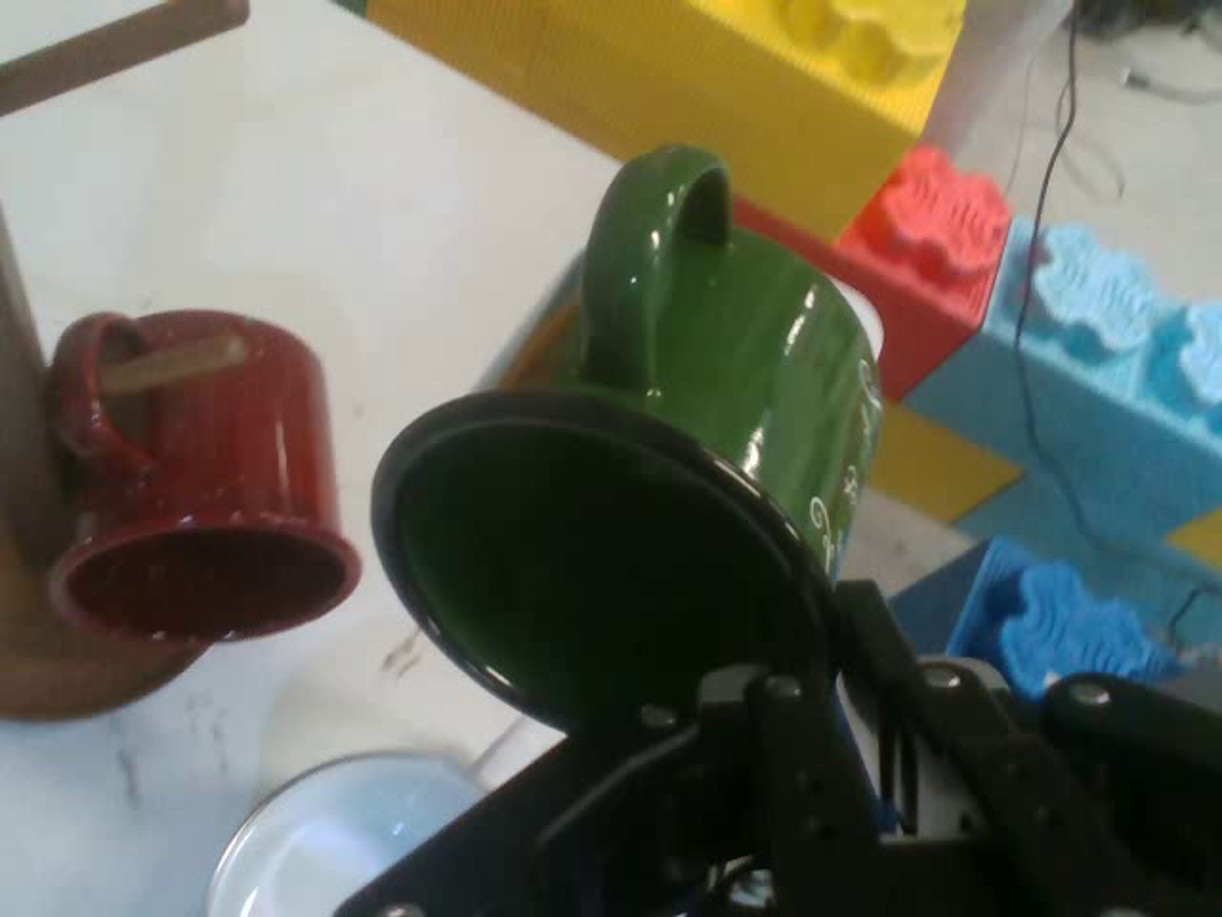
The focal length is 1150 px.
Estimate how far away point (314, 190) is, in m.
0.56
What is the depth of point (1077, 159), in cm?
161.8
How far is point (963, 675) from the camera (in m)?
0.14
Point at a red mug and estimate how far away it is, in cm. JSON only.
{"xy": [205, 501], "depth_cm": 35.2}
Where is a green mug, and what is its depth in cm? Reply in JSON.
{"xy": [613, 583], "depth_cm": 22.5}
